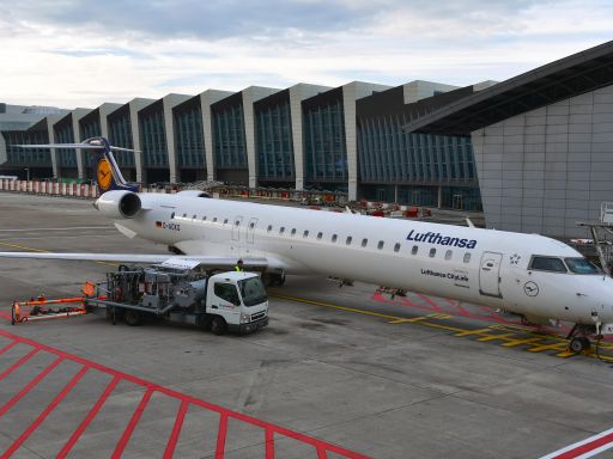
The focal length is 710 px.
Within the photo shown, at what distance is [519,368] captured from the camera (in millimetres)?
16928

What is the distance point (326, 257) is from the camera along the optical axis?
2409 centimetres

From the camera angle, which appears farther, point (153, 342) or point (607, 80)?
point (607, 80)

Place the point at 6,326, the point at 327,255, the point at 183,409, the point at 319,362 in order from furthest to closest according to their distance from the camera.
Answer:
the point at 327,255 > the point at 6,326 > the point at 319,362 > the point at 183,409

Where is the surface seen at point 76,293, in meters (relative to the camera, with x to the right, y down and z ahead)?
(-8.35, 2.32, 25.75)

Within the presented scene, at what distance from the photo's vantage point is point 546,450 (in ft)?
38.8

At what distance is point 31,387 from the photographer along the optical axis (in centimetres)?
1447

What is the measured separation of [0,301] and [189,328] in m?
7.59

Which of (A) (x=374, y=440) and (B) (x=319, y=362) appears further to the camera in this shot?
(B) (x=319, y=362)

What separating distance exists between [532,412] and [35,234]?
39.4m

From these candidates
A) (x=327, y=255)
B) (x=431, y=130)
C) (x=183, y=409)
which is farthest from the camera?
(x=431, y=130)

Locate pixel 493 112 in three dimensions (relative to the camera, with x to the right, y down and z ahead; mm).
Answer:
(11926, -7432, 45634)

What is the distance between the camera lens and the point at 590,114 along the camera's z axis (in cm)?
4232

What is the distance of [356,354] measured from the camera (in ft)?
58.8

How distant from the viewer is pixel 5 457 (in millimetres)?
10931

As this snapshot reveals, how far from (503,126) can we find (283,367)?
1337 inches

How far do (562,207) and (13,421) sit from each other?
38.2 metres

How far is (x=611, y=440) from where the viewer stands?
12353mm

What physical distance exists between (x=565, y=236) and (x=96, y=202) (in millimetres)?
28288

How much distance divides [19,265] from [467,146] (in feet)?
181

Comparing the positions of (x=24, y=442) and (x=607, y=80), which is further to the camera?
(x=607, y=80)

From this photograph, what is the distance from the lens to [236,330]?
19429 millimetres

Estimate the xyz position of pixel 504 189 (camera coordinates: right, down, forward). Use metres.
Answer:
(12.94, -2.62, 46.83)
